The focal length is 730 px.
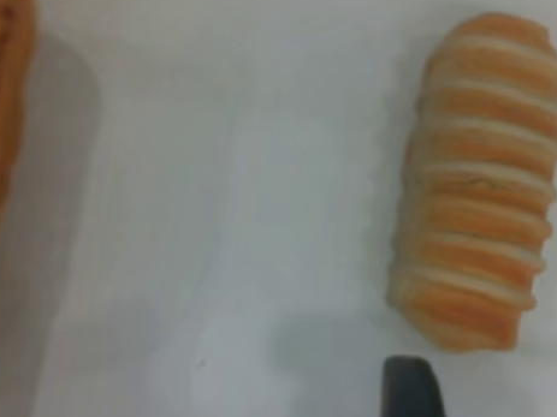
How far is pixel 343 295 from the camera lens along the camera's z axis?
31.9 centimetres

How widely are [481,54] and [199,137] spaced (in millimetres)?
127

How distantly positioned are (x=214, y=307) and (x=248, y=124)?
85 mm

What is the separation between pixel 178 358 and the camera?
30.9 cm

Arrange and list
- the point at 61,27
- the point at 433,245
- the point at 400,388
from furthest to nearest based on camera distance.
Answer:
the point at 61,27, the point at 433,245, the point at 400,388

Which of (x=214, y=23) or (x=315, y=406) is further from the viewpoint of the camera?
(x=214, y=23)

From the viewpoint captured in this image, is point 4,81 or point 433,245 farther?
point 433,245

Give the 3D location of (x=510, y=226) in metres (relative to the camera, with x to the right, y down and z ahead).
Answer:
(0.091, 0.007, 0.288)

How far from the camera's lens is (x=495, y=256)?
28.4 centimetres

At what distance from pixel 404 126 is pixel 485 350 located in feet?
0.350

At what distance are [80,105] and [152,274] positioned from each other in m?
0.084

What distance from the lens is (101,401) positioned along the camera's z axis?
30.4 cm

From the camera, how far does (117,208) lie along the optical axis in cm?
32.3

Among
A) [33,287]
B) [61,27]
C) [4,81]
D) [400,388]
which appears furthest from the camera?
[61,27]

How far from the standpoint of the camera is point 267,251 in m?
0.322

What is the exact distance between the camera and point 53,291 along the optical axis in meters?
0.313

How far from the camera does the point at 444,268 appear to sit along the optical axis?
0.932ft

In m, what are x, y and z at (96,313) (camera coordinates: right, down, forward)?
(-0.077, 0.045, 0.312)

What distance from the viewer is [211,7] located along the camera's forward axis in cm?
34.7

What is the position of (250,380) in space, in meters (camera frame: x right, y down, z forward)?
(-0.012, 0.073, 0.309)

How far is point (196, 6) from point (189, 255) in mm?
118

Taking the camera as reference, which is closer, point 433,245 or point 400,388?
point 400,388
